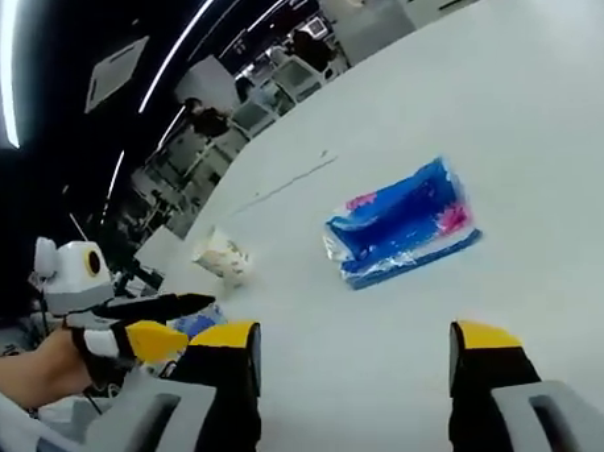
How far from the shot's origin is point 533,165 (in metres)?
0.171

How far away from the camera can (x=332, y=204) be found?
373 millimetres

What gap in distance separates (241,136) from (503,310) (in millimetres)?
3811

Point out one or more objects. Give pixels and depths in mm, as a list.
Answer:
- cup [224, 254]: 393 mm
- tissue pack [401, 222]: 237 mm

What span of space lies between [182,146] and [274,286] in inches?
223.58

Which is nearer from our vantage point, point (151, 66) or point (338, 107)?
point (338, 107)

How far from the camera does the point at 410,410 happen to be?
0.470ft

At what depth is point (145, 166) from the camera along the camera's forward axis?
17.058 feet

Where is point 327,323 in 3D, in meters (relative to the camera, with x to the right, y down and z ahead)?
(0.022, 0.092, 0.249)

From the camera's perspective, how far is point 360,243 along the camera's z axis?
25.7cm

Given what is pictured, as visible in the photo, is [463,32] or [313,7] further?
[313,7]

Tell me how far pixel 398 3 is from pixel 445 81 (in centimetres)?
115.7

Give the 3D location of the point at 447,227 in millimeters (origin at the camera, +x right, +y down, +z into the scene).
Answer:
(119, 3, 207)

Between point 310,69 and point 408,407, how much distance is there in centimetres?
271.9

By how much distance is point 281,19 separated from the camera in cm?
275.3

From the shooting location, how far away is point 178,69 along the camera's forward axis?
4.857 meters

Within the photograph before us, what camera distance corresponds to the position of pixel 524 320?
0.122m

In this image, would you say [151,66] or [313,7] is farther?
[151,66]
